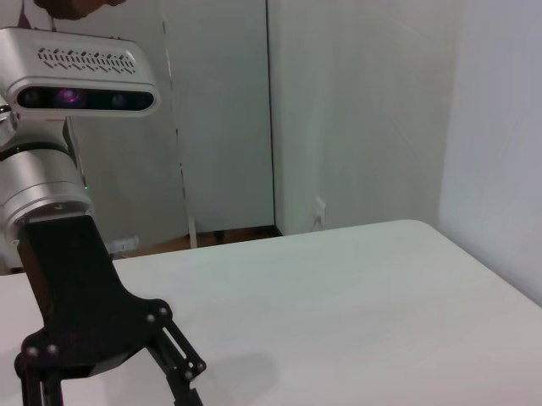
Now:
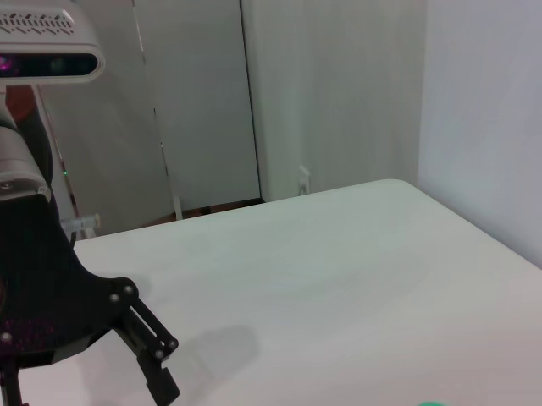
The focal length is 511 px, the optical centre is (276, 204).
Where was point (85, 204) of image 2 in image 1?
[103, 221]
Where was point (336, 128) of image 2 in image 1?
[355, 163]
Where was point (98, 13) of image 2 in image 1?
[131, 39]
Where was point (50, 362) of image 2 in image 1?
[87, 375]
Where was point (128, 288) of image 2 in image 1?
[163, 310]
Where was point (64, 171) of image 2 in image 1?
[85, 186]
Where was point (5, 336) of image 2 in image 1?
[51, 348]
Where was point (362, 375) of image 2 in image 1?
out of view
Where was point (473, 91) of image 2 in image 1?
[496, 139]
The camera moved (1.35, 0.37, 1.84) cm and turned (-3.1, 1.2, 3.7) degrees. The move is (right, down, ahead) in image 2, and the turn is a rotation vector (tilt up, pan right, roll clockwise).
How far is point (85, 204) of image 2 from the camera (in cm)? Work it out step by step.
Same point in image 1: (103, 221)
Lens distortion: small
With the camera's turn undone = (103, 221) rotated by (3.1, -1.2, -3.7) degrees = (92, 205)
Disparity in x = 92 - 85 = 7 px, too small to triangulate
Depth ≈ 195.3 cm
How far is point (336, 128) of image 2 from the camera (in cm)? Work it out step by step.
Same point in image 1: (355, 163)
Lens distortion: small
With the camera's turn undone = (355, 163) rotated by (3.1, -1.2, -3.7) degrees = (341, 131)
Disparity in x = 341 - 336 = 5 px, too small to triangulate
Depth ≈ 123.0 cm
